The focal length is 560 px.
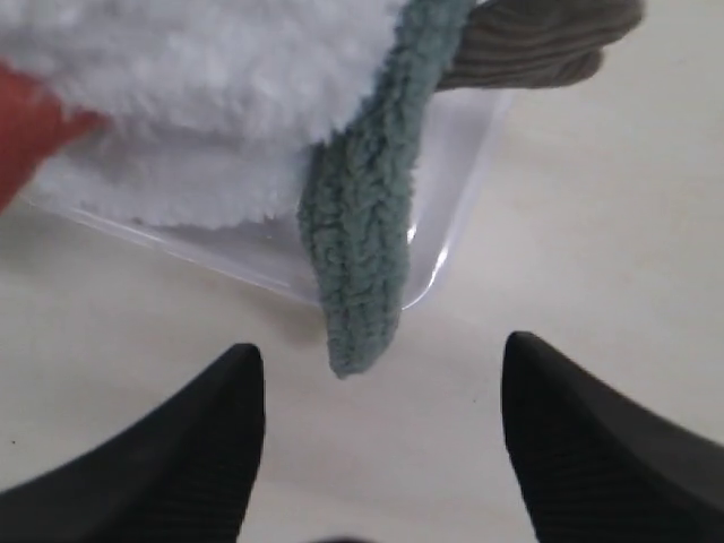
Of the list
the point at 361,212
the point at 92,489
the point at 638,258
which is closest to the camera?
the point at 92,489

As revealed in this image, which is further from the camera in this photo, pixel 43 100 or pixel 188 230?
pixel 188 230

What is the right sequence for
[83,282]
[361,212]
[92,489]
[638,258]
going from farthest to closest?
[638,258], [83,282], [361,212], [92,489]

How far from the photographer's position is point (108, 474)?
68 millimetres

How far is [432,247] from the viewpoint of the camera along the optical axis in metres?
0.247

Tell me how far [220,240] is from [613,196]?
0.603ft

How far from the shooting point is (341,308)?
13.8cm

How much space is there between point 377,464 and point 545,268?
118 mm

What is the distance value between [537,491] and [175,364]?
0.167m

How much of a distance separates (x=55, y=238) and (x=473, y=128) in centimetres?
17.8

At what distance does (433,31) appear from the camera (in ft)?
0.352

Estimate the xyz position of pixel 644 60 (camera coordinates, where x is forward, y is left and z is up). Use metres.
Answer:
(0.269, -0.135, 0.090)

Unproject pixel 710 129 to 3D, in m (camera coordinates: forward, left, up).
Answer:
(0.278, -0.173, 0.059)

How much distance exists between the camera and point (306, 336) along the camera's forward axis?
0.240 m

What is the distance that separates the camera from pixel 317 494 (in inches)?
9.64

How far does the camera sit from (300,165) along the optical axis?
11.4 centimetres

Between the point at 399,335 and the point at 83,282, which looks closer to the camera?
the point at 83,282

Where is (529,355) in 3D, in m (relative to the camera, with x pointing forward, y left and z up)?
(0.103, -0.031, -0.020)

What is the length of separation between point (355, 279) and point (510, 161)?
5.99 inches

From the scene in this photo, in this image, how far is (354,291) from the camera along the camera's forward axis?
0.434ft

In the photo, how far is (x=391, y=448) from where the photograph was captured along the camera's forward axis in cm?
25.0

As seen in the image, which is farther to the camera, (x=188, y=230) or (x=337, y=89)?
(x=188, y=230)
